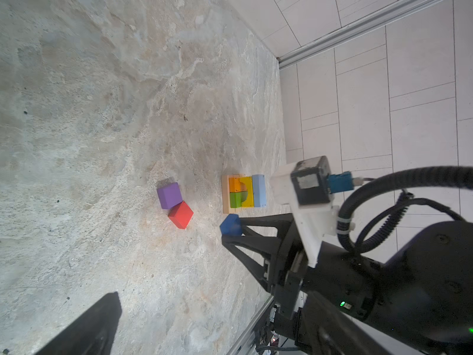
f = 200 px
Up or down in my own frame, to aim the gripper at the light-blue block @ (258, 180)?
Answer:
down
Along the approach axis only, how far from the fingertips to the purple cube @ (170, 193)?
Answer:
19.6 centimetres
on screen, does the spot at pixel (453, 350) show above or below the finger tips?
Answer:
below
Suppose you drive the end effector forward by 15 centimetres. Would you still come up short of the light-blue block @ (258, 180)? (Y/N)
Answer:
Y
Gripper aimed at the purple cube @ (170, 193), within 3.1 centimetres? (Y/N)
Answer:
N
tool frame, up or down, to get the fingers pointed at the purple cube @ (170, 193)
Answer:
down
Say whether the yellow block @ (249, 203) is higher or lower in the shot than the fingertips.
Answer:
higher
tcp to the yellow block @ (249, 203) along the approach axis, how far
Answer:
28.5 centimetres
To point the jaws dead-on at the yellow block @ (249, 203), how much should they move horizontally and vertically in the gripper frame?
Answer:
right 7.9 centimetres, then down 11.8 centimetres
